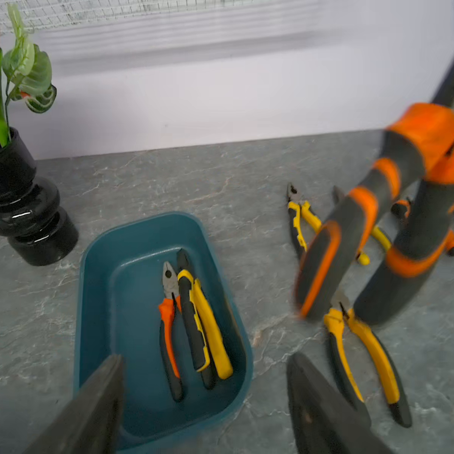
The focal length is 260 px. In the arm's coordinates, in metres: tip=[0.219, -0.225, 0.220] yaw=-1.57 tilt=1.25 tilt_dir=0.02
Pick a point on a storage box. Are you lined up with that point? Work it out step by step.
Storage box: pixel (132, 314)
Where the gripper would land, going straight down: (214, 445)
Offset right in the image ≈ -0.103 m
Offset up in the image ≈ 0.129 m
Image right, in the arm's axes = (cos(yaw), sin(yaw)) = (cos(-1.57), sin(-1.57)) = (0.001, -1.000)
Image up, in the arm's axes = (-sin(yaw), cos(yaw)) = (1.000, 0.001)
Move = offset right × image right + offset up × image up = -0.103 × (0.001, -1.000) + 0.129 × (1.000, 0.001) = (0.129, 0.103) m
Goal = tip + move = (0.219, -0.225) + (0.129, 0.103) = (0.348, -0.122) m
Distance to move = √(0.129² + 0.103²) = 0.165 m
Lined up (within 0.02 m)? 0.165 ≥ 0.02, so no
